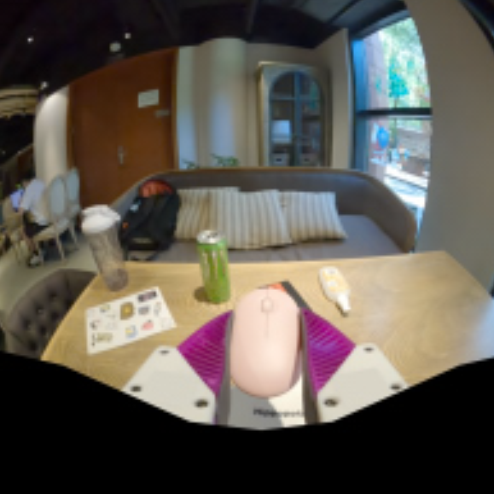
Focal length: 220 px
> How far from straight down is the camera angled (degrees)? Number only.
61
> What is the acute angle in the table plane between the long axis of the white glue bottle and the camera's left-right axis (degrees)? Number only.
83
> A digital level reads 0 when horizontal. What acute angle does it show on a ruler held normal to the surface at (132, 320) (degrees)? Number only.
89
